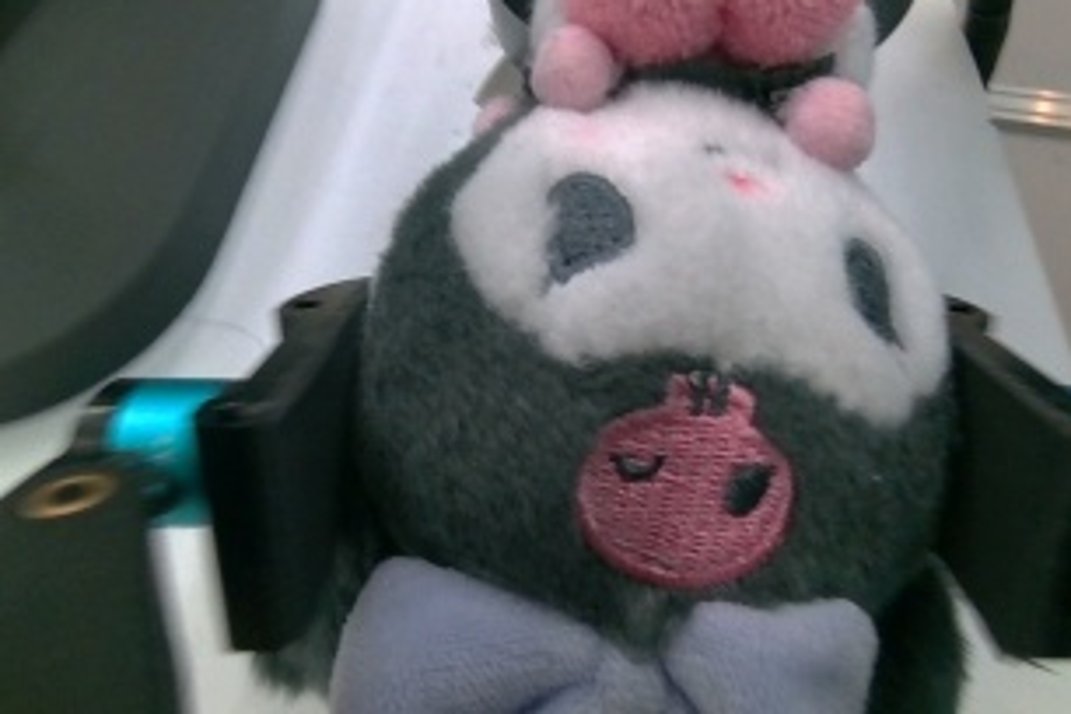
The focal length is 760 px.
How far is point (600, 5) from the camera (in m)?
0.071
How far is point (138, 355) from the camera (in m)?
0.253
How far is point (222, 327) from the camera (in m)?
0.261
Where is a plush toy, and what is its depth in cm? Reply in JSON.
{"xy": [656, 425], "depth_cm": 5.8}
